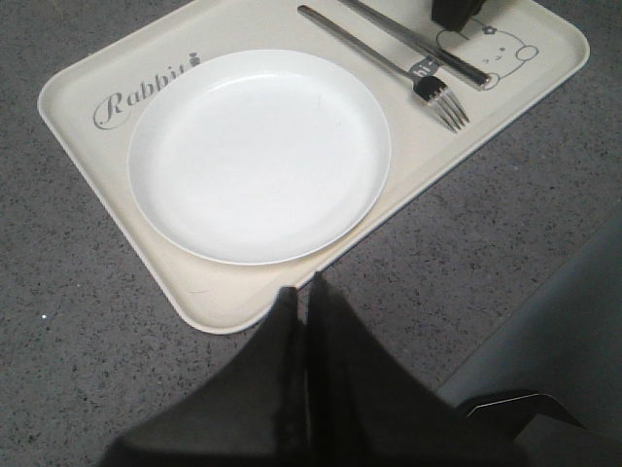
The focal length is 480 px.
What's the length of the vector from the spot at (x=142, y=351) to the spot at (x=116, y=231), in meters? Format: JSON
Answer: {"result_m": 0.088}
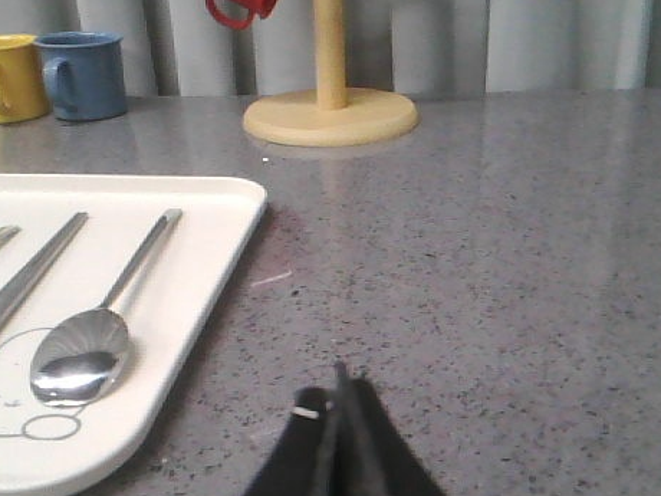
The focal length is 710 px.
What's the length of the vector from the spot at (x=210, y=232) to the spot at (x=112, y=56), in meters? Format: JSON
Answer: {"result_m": 0.312}
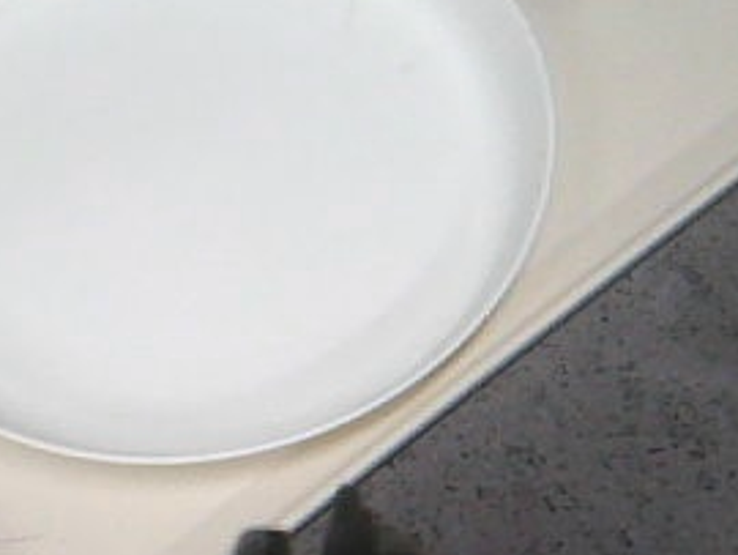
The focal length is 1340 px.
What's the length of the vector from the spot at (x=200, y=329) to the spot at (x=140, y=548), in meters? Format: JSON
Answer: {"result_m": 0.056}
